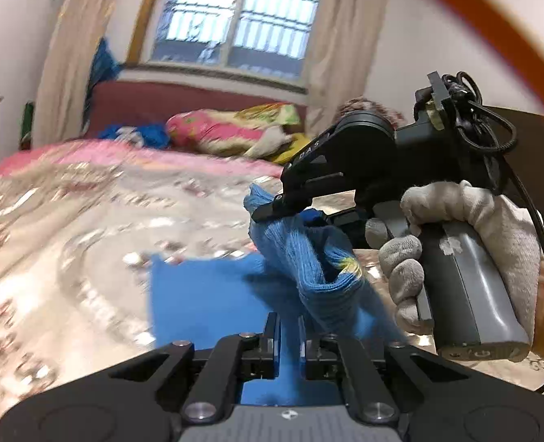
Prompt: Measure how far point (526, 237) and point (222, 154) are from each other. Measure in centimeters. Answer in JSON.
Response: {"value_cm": 159.3}

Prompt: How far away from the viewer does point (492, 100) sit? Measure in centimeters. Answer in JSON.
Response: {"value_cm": 126.3}

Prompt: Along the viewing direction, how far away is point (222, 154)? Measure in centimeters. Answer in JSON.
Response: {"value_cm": 161.1}

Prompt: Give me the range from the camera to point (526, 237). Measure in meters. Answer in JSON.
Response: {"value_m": 0.111}

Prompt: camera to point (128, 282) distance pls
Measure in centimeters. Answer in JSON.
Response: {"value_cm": 29.7}

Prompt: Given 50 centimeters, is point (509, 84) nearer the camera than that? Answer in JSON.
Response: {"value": false}

